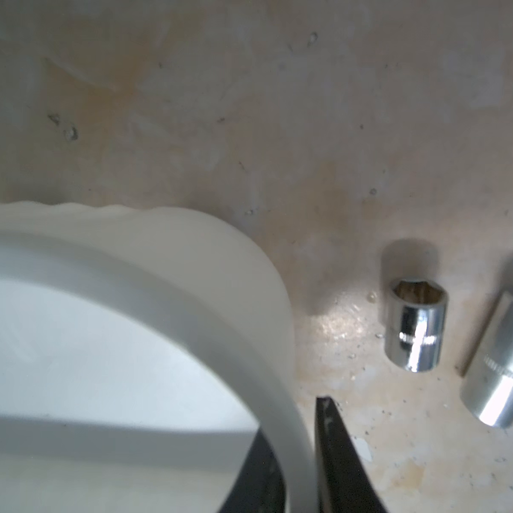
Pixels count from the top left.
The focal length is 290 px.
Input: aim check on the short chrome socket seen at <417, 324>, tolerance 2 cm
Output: No.
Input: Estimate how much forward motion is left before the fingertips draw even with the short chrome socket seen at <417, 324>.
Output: Around 1.2 cm forward.
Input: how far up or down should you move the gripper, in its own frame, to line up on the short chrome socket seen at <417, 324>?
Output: It's 2.6 cm up.
